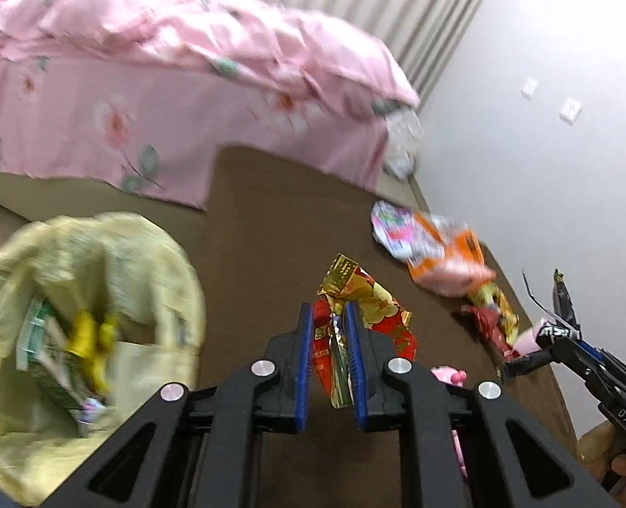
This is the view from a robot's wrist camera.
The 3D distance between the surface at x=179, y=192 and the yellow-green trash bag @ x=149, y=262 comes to 35.8 centimetres.
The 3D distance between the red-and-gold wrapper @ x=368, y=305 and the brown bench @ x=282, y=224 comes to 18.2 centimetres.
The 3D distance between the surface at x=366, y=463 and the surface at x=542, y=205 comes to 108.8 centimetres.
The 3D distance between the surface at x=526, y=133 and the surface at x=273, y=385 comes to 135.8 centimetres.
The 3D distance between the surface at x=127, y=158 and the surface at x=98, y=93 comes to 14.6 centimetres.
